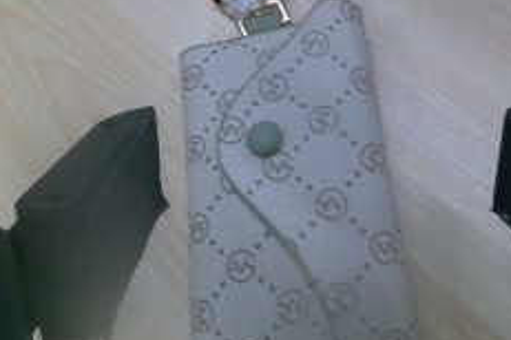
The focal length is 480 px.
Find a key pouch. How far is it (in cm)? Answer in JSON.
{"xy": [299, 281], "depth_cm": 13.1}
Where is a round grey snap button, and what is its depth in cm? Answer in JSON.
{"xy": [264, 135], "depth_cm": 13.8}
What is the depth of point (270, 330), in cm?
13.0
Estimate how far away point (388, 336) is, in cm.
12.0
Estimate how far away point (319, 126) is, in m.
0.14
